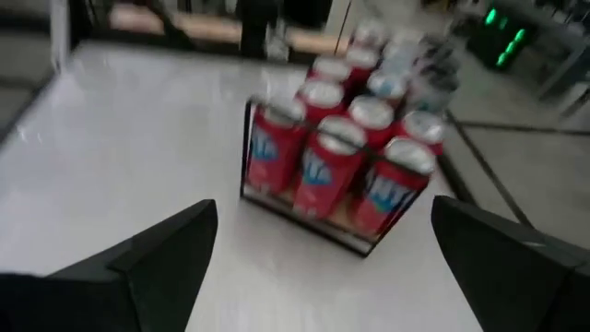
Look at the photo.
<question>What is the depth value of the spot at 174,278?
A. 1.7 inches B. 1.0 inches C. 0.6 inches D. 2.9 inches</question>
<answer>D. 2.9 inches</answer>
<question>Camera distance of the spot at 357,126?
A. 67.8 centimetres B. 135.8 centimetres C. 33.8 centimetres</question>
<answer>C. 33.8 centimetres</answer>
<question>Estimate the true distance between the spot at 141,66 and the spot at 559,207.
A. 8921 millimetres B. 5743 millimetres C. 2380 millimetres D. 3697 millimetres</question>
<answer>C. 2380 millimetres</answer>
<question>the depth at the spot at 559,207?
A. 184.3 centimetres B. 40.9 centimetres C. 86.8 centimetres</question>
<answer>A. 184.3 centimetres</answer>
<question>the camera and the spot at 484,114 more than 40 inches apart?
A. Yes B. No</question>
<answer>A. Yes</answer>
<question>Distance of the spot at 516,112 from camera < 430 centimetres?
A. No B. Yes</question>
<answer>B. Yes</answer>
